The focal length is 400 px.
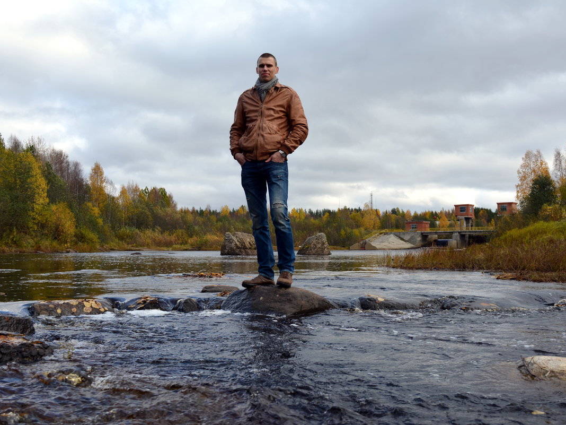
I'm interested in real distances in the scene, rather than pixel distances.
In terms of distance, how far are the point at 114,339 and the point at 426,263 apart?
13.6m

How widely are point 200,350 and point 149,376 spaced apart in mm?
669

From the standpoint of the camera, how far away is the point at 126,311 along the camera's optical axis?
214 inches

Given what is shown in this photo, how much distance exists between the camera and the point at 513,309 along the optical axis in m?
5.42

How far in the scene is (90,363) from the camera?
9.17ft

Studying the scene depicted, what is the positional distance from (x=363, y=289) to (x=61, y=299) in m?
4.98

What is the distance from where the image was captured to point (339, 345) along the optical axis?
11.1 feet

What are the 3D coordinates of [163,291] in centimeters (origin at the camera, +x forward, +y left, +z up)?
(748, 221, -146)

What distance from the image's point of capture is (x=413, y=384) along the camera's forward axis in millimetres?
2352

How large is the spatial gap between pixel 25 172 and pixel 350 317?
134 ft

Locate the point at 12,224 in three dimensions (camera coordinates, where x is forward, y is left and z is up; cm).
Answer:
(3429, 2279, -98)

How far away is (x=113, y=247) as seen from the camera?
162ft

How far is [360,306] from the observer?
18.7 feet

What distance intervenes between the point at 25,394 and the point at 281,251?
3.43 metres

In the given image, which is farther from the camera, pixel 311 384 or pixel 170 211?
pixel 170 211

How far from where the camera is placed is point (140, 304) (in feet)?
18.3

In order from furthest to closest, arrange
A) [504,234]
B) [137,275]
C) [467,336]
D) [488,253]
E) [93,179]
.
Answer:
1. [93,179]
2. [504,234]
3. [488,253]
4. [137,275]
5. [467,336]

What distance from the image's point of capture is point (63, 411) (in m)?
1.99

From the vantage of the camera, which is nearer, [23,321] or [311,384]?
[311,384]

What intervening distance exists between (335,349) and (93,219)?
168 ft

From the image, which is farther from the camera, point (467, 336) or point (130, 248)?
point (130, 248)

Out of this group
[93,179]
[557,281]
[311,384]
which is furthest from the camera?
[93,179]

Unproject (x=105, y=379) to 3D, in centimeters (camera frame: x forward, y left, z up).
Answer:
(245, 107, -101)
